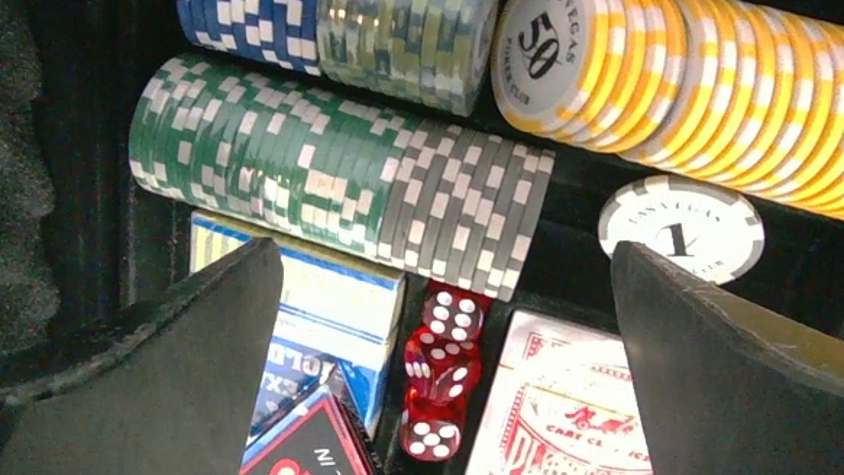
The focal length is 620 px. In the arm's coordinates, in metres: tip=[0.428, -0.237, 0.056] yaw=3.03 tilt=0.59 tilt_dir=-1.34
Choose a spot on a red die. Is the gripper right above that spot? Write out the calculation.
Red die: at (452, 317)
Going straight down, the gripper lands at: (440, 252)
Offset right in the image ≈ -0.002 m
Offset up in the image ≈ -0.029 m
Image right, in the arm's axes = (cos(yaw), sin(yaw)) = (cos(3.03), sin(3.03)) = (-0.994, 0.111)
Image up, in the arm's axes = (-sin(yaw), cos(yaw)) = (-0.111, -0.994)
Move = offset right × image right + offset up × image up = -0.002 × (-0.994, 0.111) + (-0.029) × (-0.111, -0.994) = (0.005, 0.029) m
Target = tip + move = (0.428, -0.237) + (0.005, 0.029) = (0.433, -0.208) m
Length of the move = √(0.005² + 0.029²) = 0.029 m
Lined up (within 0.02 m)? 0.029 ≥ 0.02, so no
